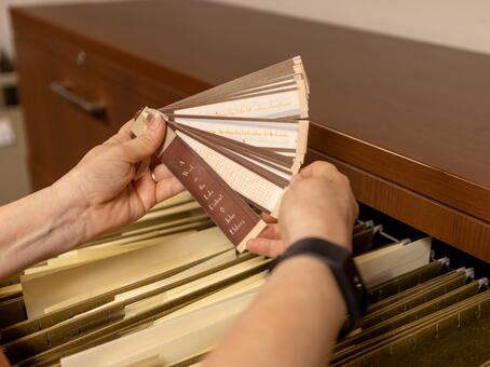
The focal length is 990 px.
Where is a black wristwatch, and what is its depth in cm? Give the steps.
Pixel: (339, 272)
Edges: (303, 239), (365, 312)
Apparent size = √((365 − 303)² + (312 − 239)²) = 96 px
Physical size ≈ 6.5 cm
Depth = focal length × physical size ÷ apparent size = 990 × 6.5 ÷ 96 = 67.0 cm
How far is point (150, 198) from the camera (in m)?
0.892
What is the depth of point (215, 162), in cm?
82.3
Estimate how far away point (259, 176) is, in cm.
79.8
